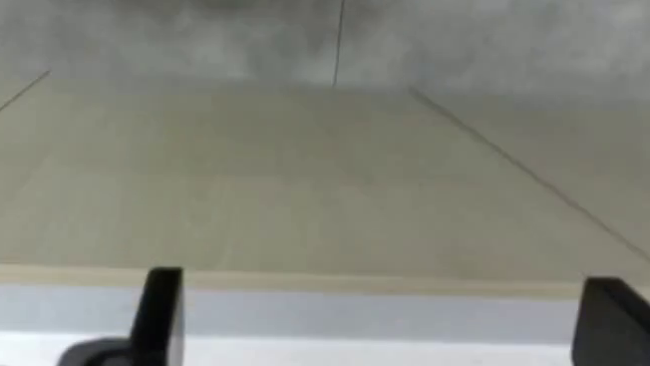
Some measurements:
Okay, point (x=450, y=287) versus point (x=511, y=59): which one's closer to the camera?
Options: point (x=511, y=59) | point (x=450, y=287)
point (x=450, y=287)
Distance from point (x=62, y=314) to point (x=511, y=59)?
Options: 178.8 cm | 98.5 cm
98.5 cm
Depth of point (x=392, y=197) from the viewer?
Options: 16.2 cm | 102.9 cm | 55.6 cm | 30.0 cm
55.6 cm
Work out how far point (x=388, y=52) is from the camera's viewpoint.
Options: 80.5 cm | 56.4 cm | 164.1 cm | 114.9 cm
114.9 cm
